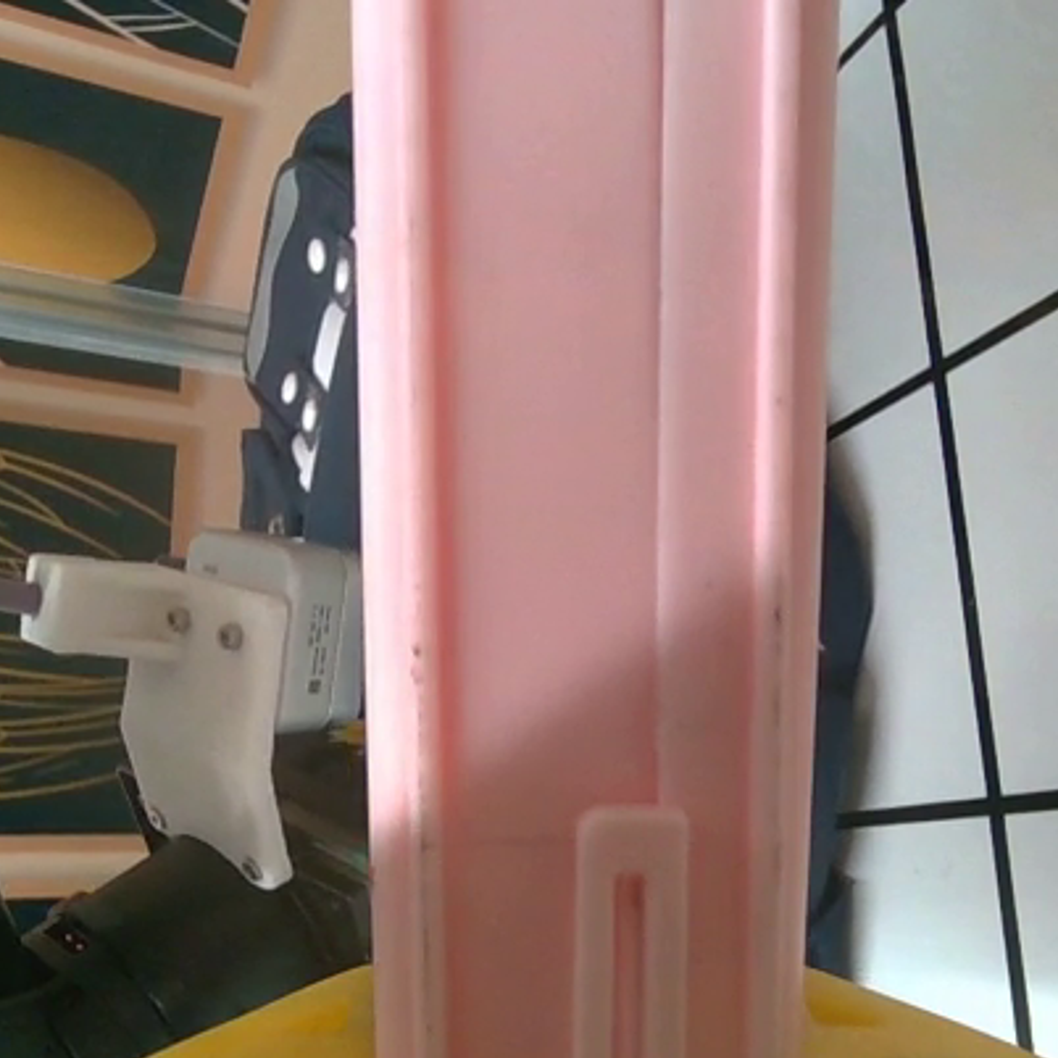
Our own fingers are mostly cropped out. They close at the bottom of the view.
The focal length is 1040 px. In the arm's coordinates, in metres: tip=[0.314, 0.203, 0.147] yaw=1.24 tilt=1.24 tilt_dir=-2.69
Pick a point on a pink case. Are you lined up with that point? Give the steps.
Pink case: pixel (585, 527)
Going straight down, the gripper lands: right of the picture
Error right in the picture ≈ 0.041 m (measured in the arm's xy plane; from this camera angle, the point appears left of the landing spot)
Error up in the picture ≈ 0.030 m
Picture right, in the arm's axes = (cos(yaw), sin(yaw)) = (cos(1.24), sin(1.24)) = (0.325, 0.946)
Picture up, in the arm's axes = (-sin(yaw), cos(yaw)) = (-0.946, 0.325)
Move = error right · picture right + error up · picture up = 0.041 · (0.325, 0.946) + 0.030 · (-0.946, 0.325) = (-0.015, 0.049) m
Goal = tip + move = (0.314, 0.203) + (-0.015, 0.049) = (0.299, 0.252) m
Length of the move = √((-0.015)² + 0.049²) = 0.051 m
Lined up (within 0.02 m)? 0.051 ≥ 0.02, so no
